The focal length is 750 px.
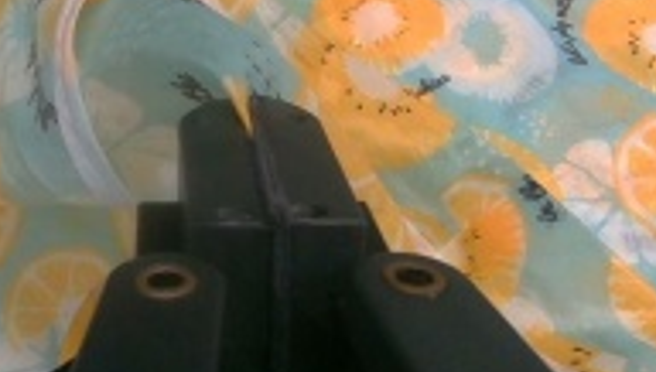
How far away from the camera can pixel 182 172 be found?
9.4 cm

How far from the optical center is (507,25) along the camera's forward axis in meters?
0.27

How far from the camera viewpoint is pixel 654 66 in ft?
0.88

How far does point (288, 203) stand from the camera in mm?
86

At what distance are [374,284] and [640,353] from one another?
16.4 cm

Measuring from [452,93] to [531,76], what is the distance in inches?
1.08

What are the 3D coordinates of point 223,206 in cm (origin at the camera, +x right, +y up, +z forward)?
(-1.2, -0.2, 8.5)

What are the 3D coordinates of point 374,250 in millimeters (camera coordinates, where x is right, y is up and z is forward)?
(5, -7, 87)

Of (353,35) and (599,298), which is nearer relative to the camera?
(599,298)

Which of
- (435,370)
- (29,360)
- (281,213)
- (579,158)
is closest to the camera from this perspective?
(435,370)

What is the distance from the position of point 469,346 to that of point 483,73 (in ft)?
0.66

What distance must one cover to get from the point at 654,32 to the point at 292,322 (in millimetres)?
232

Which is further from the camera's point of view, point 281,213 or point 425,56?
point 425,56

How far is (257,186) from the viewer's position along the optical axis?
3.58 inches

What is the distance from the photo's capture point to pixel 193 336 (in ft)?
0.21

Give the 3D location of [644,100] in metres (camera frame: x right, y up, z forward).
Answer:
(0.098, 0.028, 0.259)

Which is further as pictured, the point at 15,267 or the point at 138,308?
the point at 15,267

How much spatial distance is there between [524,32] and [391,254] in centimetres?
20.5

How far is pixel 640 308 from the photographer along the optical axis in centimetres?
22.5

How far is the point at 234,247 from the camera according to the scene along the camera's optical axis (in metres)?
0.08

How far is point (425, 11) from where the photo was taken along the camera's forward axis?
10.57 inches

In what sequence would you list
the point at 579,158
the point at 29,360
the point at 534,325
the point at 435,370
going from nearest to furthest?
the point at 435,370, the point at 29,360, the point at 534,325, the point at 579,158
